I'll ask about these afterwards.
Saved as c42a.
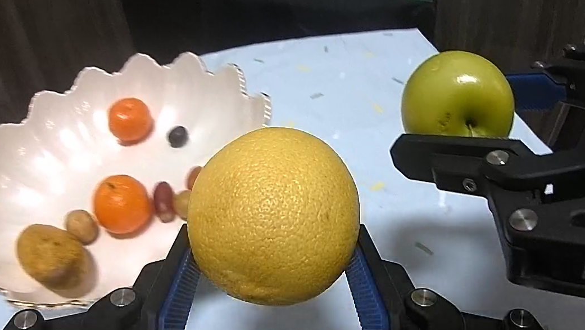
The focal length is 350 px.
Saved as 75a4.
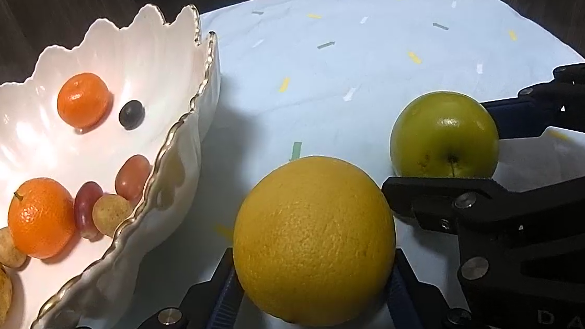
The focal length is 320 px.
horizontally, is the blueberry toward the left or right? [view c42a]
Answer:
Left.
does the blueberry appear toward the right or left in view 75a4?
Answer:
Left.
